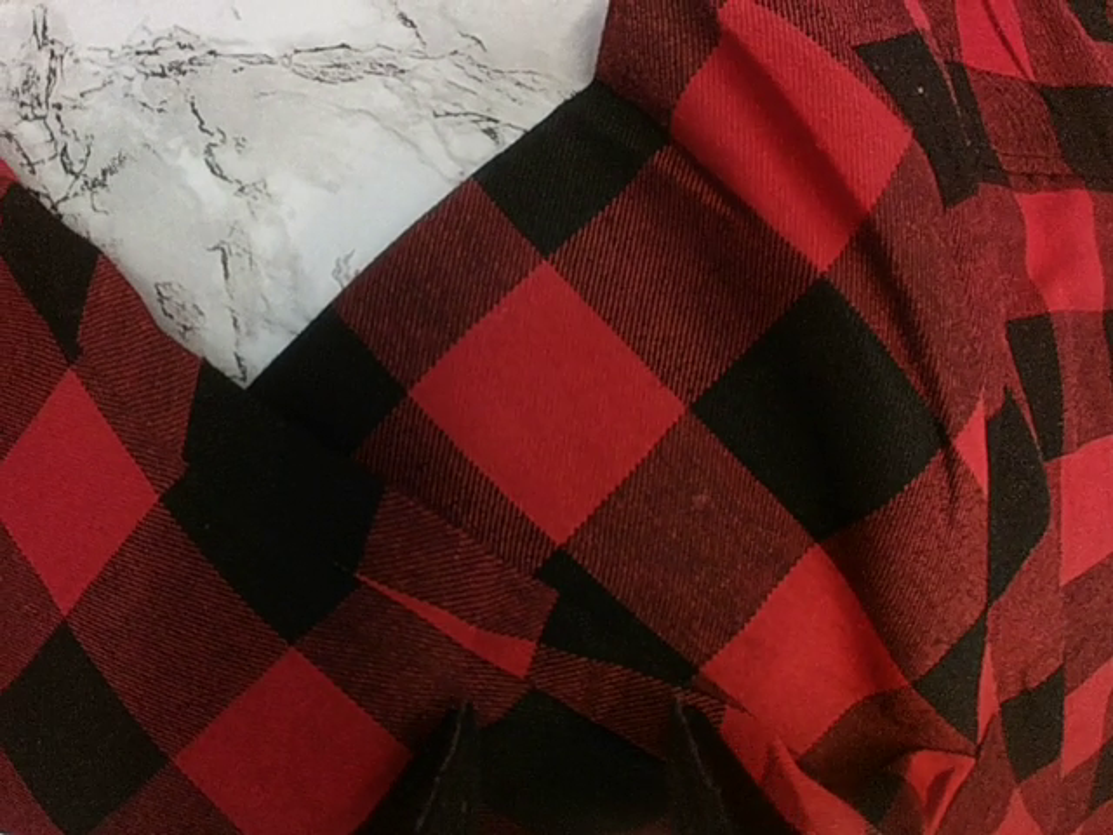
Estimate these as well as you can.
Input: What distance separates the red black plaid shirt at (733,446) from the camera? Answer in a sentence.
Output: The red black plaid shirt at (733,446) sits about 108 mm away.
